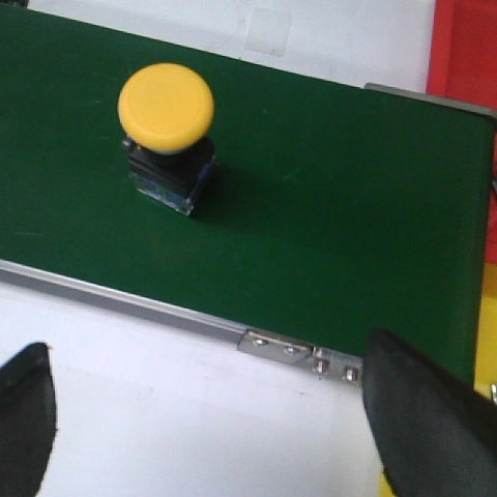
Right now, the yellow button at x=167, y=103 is 11.3 cm from the gripper tips.
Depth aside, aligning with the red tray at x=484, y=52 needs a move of 21.2 cm right and 6.6 cm up.
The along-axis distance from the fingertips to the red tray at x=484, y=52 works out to 31.1 cm.
